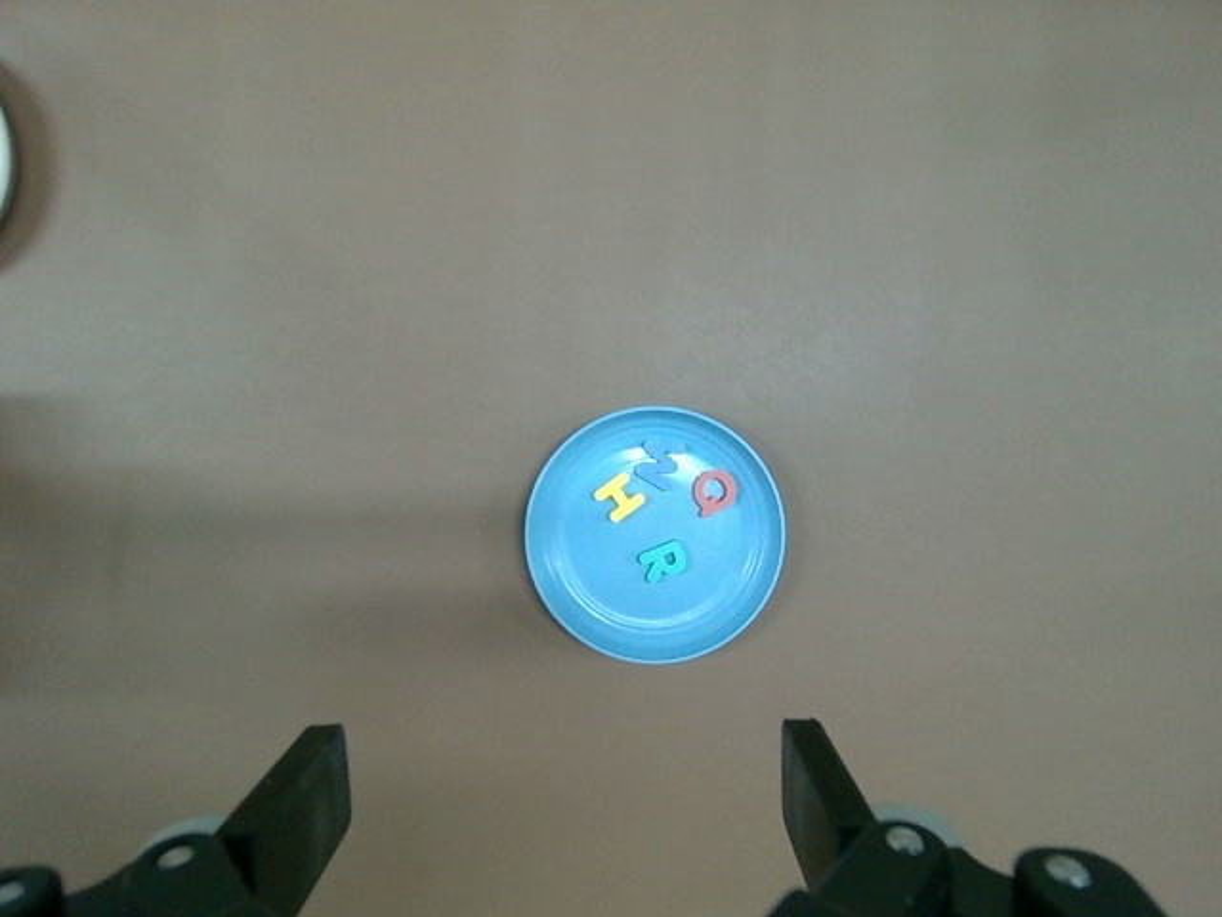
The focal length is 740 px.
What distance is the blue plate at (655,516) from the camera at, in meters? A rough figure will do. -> roughly 0.58 m
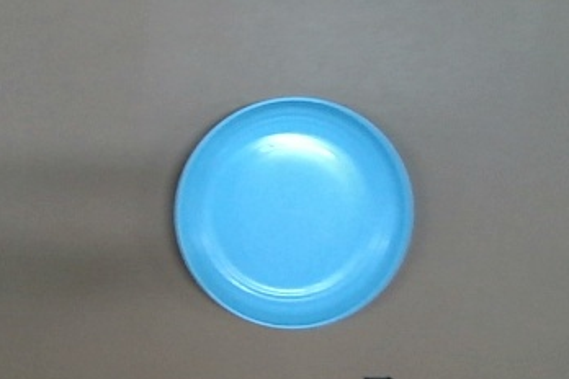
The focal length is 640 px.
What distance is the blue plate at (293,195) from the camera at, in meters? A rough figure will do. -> roughly 0.55 m
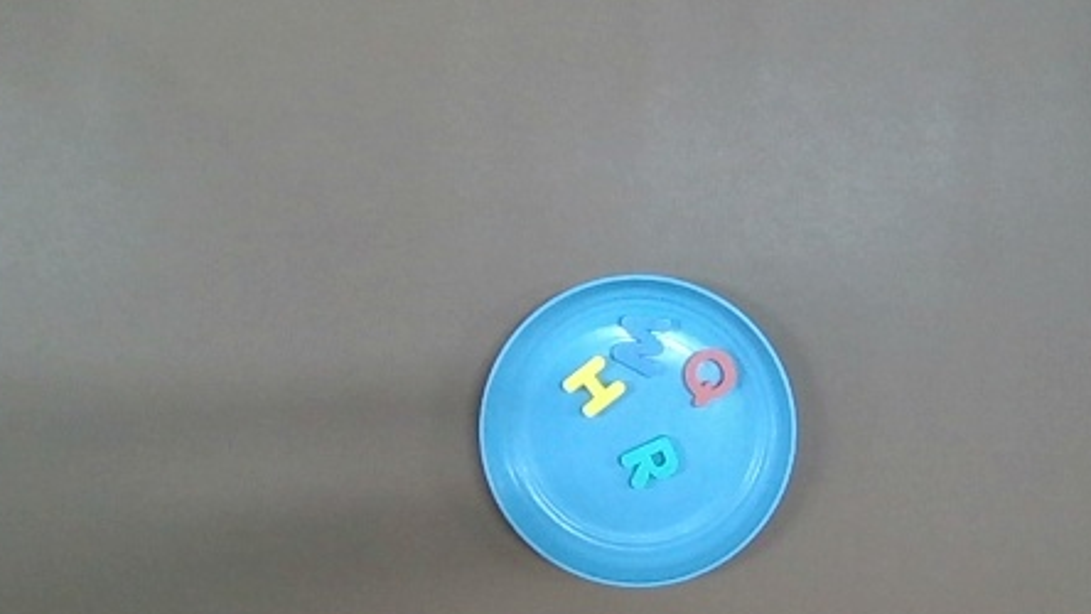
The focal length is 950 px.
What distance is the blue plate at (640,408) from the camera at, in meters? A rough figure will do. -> roughly 0.61 m
